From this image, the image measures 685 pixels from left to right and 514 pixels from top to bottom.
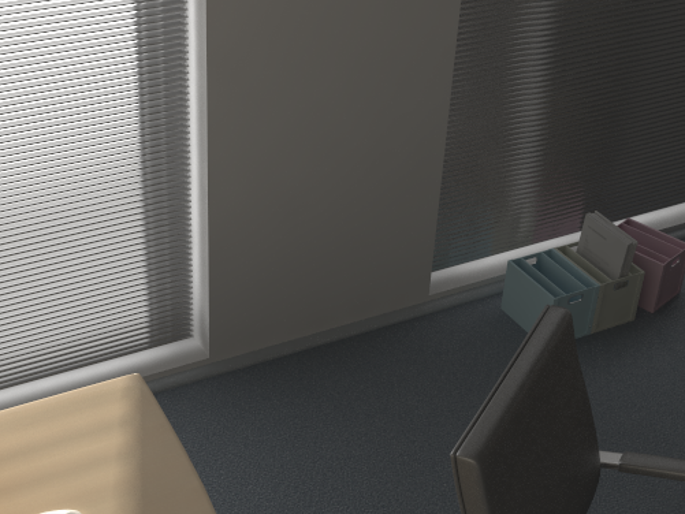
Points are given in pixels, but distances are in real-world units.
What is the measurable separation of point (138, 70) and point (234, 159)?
38 centimetres

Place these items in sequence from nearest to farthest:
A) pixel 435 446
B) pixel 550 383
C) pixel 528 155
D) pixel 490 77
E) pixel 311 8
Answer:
pixel 550 383 → pixel 311 8 → pixel 435 446 → pixel 490 77 → pixel 528 155

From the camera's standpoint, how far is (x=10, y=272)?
3.28 m

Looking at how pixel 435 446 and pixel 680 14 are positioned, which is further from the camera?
pixel 680 14

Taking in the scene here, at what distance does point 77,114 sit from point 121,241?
432mm

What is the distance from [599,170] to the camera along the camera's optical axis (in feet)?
14.0

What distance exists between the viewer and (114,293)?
3.50 meters

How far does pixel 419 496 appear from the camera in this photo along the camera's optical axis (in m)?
3.33

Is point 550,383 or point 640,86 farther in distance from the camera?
point 640,86

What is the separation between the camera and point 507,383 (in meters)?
2.09

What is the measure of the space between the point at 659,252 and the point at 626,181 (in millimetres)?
326

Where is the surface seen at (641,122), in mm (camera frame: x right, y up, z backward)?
(1041, 469, -4260)

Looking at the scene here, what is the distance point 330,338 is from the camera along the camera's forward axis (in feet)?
12.8

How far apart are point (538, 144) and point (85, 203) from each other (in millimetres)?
1569

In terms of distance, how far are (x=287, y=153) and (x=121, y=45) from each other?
1.98 feet

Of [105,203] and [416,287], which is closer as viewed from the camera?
[105,203]

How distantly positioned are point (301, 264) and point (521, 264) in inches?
30.8

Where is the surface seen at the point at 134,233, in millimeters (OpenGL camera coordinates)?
(-589, 68, -3414)

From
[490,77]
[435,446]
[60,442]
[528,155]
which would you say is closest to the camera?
[60,442]

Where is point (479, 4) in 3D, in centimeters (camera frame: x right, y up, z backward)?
(41, 75, -363)

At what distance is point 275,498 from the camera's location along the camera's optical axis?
329 centimetres

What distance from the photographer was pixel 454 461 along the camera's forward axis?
194cm

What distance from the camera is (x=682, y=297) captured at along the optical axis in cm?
423
